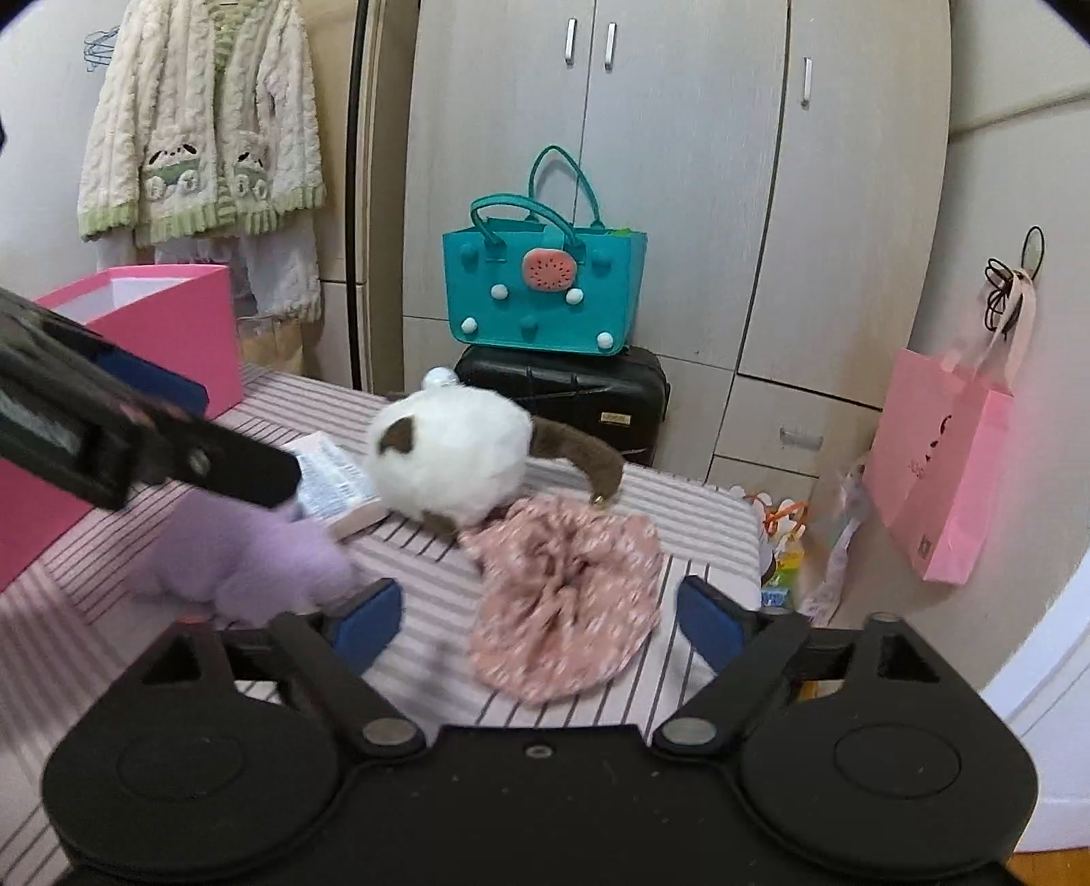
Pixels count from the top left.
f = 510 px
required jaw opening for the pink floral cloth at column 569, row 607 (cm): 7.0
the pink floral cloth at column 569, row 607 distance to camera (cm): 18.1
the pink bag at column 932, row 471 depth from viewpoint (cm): 54.3
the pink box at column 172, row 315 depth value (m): 0.261
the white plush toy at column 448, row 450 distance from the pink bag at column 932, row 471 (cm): 66.7
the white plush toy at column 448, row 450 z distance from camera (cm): 22.1
